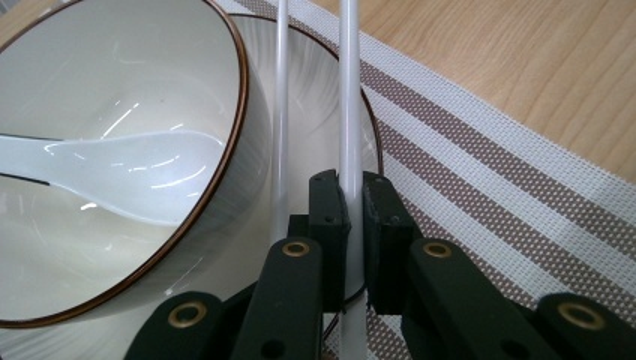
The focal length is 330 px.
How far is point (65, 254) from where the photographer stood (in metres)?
0.127

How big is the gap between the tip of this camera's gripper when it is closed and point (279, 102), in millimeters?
45

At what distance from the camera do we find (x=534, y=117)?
0.144 meters

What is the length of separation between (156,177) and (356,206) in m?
0.087

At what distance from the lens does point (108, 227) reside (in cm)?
14.3

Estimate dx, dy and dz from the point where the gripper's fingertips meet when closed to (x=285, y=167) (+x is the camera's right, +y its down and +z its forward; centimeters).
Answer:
(-2.1, -1.1, 0.2)

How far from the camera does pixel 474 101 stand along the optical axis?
15.2 centimetres

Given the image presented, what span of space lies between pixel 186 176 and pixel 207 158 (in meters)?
0.011

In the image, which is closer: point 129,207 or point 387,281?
point 387,281

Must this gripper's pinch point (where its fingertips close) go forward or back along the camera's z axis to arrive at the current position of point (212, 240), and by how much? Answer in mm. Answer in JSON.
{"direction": "back", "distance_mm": 21}

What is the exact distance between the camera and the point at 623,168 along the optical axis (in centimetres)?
12.9

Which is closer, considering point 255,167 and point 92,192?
point 255,167

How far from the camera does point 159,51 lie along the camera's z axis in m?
0.132

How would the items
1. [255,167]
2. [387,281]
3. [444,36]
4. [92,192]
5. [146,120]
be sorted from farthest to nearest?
[444,36] → [146,120] → [92,192] → [255,167] → [387,281]

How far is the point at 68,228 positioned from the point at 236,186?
0.308ft

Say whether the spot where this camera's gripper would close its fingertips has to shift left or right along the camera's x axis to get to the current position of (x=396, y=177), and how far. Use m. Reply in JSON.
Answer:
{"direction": "right", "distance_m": 0.026}

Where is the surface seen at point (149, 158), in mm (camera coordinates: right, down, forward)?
(-69, -9, 134)

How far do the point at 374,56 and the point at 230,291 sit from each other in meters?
0.137

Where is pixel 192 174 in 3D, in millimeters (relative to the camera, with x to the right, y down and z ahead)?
(-51, -2, 135)

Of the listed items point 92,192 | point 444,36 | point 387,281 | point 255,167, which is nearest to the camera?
point 387,281

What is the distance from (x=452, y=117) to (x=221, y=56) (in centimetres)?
10.5

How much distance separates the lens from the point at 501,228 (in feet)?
0.431

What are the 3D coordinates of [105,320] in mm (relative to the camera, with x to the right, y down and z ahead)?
(-96, 64, 147)

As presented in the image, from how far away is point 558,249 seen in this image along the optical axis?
124mm

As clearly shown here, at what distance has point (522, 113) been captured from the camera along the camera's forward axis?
146mm

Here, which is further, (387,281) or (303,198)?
(303,198)
